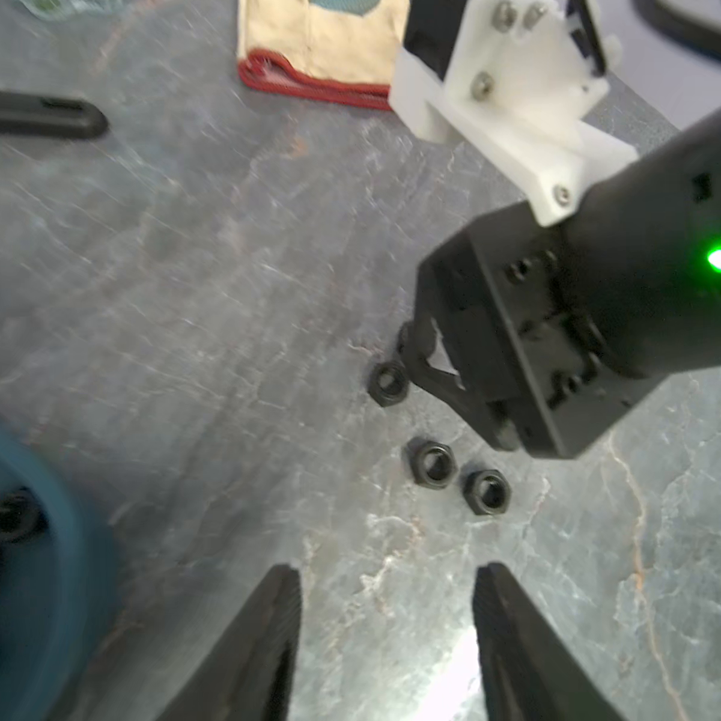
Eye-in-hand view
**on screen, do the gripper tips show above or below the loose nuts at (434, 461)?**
Below

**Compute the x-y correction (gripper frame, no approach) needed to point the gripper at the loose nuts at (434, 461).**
Right by 0.029m and down by 0.055m

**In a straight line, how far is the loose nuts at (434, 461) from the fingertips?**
Approximately 0.122m

